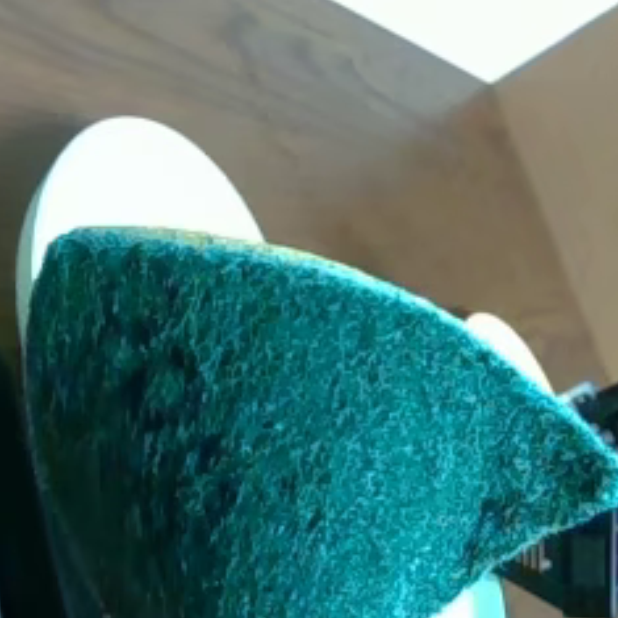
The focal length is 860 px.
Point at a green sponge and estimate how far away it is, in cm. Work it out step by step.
Location: (306, 458)
Edge pixels: (88, 230), (429, 616)
Size in pixels = sqrt((429 - 88)^2 + (616 - 230)^2) = 515 px
Physical size: about 5.3 cm
Depth = focal length * physical size / size in pixels = 860 * 5.3 / 515 = 8.9 cm
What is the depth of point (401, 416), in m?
0.085
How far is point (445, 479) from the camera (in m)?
0.087
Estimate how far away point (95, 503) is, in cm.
9.0
